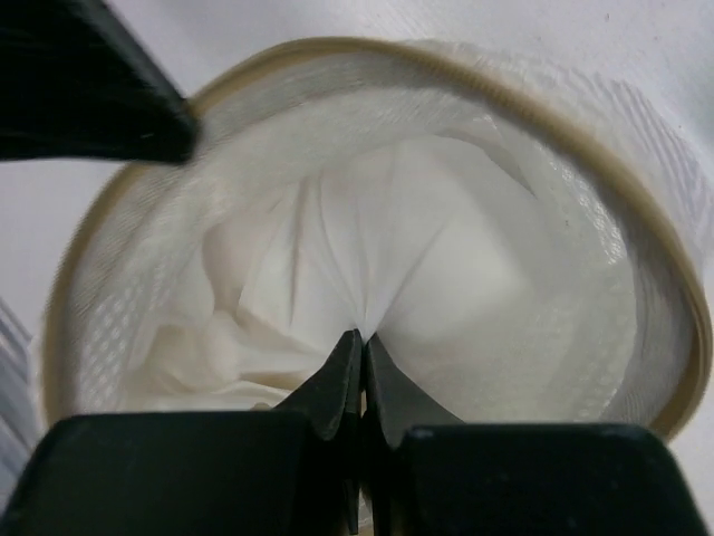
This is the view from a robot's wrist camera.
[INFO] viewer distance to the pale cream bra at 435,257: 0.193m
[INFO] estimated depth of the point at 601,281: 0.185m
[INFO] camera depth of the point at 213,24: 0.206m
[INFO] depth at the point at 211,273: 0.167m
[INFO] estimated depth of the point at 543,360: 0.191m
